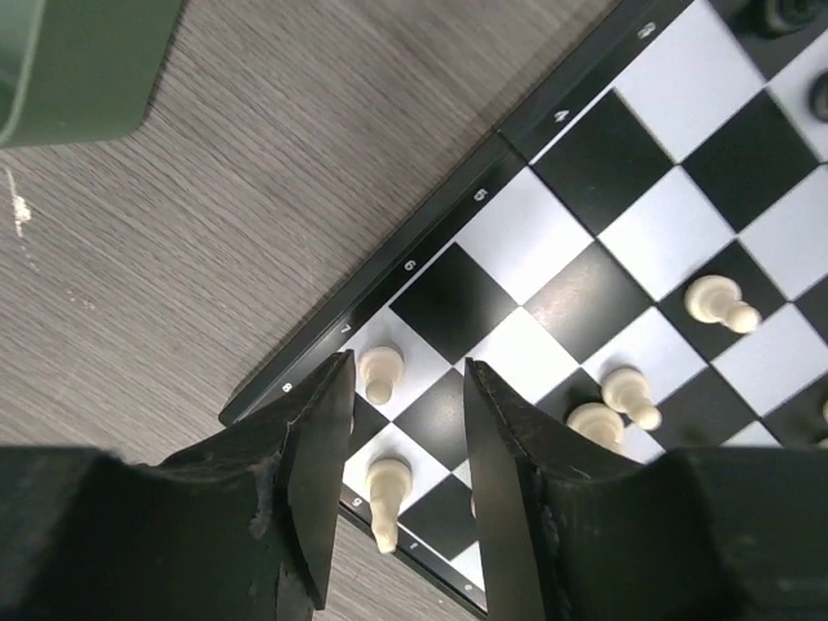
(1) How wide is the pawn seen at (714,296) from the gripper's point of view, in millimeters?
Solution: 22 millimeters
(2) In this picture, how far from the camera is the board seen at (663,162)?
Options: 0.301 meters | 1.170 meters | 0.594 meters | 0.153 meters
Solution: 0.153 meters
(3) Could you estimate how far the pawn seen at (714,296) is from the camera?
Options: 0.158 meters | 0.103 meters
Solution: 0.158 meters
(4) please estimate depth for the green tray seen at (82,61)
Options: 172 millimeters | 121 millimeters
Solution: 121 millimeters
